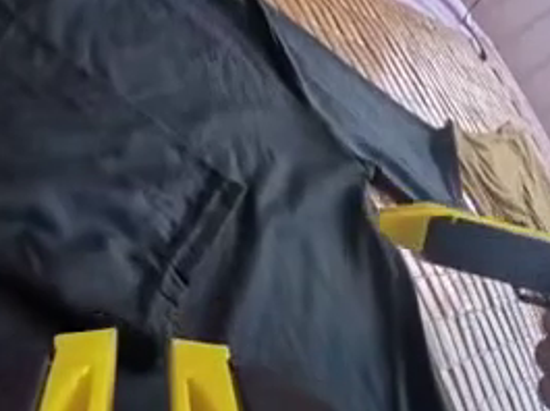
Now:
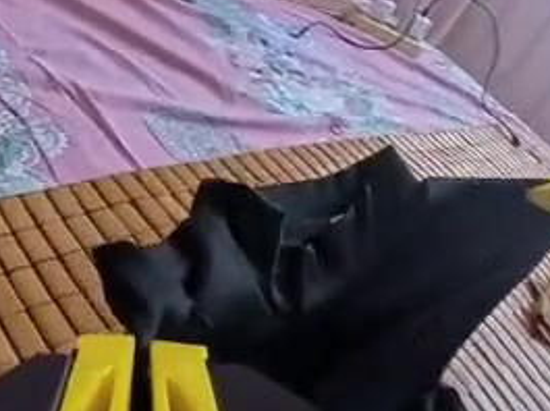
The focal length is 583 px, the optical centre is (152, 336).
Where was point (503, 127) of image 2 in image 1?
[475, 43]
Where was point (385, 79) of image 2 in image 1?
out of view
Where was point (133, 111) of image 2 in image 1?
out of view
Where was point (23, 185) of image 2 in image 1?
out of view
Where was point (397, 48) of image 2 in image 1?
out of view
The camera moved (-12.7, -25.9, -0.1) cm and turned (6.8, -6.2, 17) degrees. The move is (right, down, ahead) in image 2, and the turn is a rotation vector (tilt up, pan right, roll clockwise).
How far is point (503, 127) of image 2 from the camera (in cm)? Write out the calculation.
Match in image 1: (475, 43)
Lens distortion: too large to triangulate
Depth by eye ~ 107.3 cm
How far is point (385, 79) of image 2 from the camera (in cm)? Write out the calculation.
Match in image 1: out of view, so can't triangulate
Depth by eye ~ 100.7 cm
